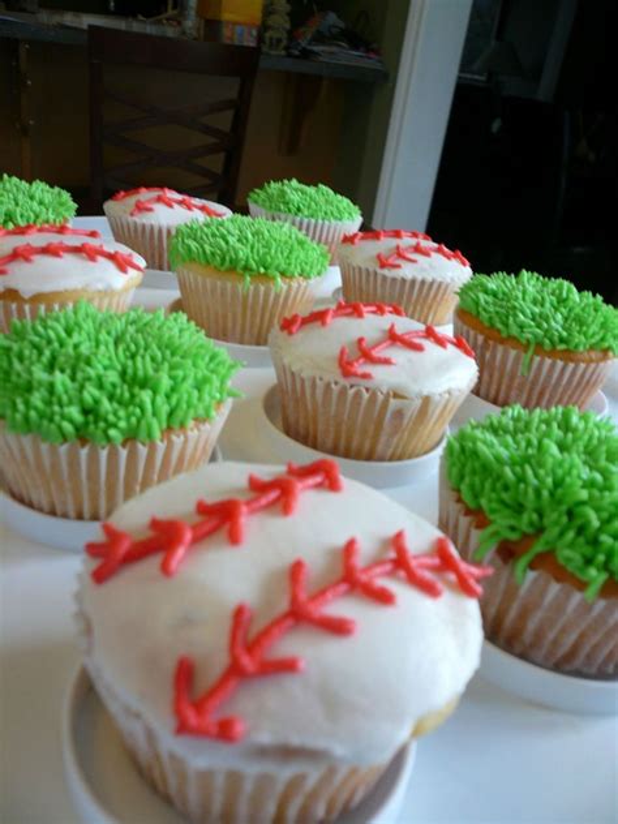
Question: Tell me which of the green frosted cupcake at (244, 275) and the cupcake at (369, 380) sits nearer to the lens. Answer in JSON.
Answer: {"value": "cupcake"}

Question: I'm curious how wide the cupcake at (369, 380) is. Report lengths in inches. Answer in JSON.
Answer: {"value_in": 2.5}

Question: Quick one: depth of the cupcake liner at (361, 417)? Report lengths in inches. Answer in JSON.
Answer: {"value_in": 14.1}

